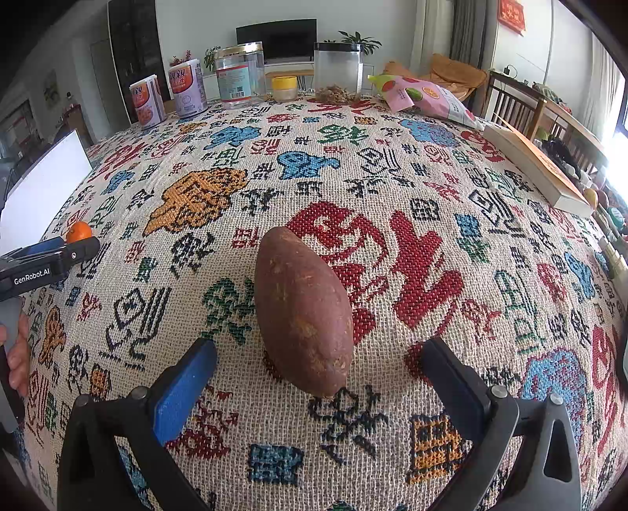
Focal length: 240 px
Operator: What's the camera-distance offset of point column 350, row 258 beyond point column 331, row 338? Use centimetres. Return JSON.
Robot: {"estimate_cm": 5.9}
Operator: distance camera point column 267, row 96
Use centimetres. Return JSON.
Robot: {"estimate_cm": 36.0}
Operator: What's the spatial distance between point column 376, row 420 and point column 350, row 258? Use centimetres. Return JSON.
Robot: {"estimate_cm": 9.0}
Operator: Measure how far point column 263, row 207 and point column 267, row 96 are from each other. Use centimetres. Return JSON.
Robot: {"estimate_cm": 34.3}
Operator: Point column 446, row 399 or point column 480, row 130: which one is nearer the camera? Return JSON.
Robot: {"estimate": "point column 446, row 399"}
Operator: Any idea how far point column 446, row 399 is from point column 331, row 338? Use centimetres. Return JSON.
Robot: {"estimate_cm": 5.3}
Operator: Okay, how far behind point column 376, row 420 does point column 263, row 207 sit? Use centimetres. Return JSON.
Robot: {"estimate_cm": 7.8}
